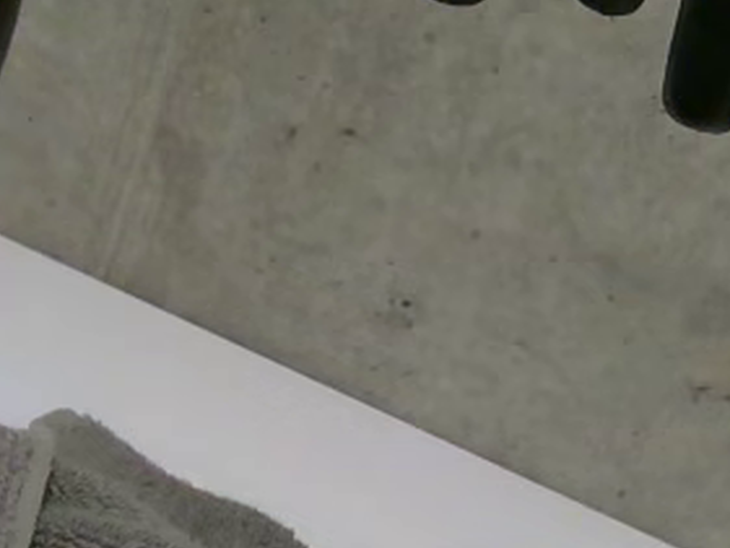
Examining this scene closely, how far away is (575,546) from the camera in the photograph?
2.055ft

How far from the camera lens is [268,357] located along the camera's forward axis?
72.3cm

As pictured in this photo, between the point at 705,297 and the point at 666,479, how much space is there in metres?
0.127

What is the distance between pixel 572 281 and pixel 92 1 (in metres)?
0.365

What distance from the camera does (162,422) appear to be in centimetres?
58.8

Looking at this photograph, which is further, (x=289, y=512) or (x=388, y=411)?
(x=388, y=411)

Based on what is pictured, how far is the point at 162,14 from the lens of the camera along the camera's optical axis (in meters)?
0.691

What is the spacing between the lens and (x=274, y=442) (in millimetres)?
612

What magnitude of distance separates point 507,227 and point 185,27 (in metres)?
0.246

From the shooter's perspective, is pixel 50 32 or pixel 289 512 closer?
pixel 289 512

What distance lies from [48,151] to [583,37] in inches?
14.61

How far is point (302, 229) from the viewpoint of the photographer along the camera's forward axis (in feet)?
2.291

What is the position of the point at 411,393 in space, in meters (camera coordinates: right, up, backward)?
(0.033, -0.083, -0.702)

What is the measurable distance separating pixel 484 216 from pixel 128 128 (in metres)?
0.249

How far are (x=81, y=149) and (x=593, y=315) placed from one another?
1.203 ft

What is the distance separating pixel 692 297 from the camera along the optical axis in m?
0.642

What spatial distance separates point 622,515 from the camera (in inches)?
26.85

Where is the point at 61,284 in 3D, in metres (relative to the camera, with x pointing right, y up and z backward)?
(-0.207, -0.008, -0.712)

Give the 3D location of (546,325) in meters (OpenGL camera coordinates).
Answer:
(0.120, -0.035, -0.669)

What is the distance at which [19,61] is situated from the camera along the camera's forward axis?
2.374 feet
